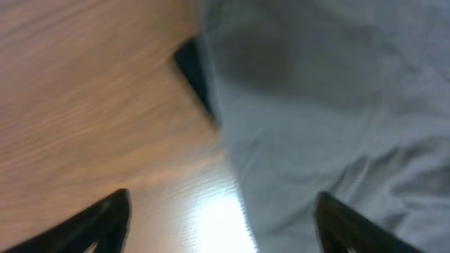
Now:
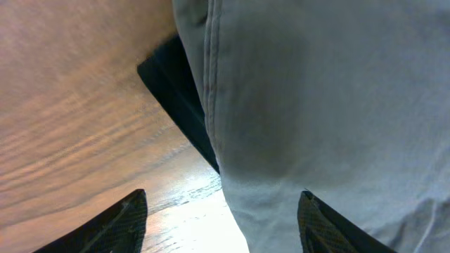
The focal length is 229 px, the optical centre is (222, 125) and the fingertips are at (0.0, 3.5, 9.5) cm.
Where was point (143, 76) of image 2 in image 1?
[177, 59]
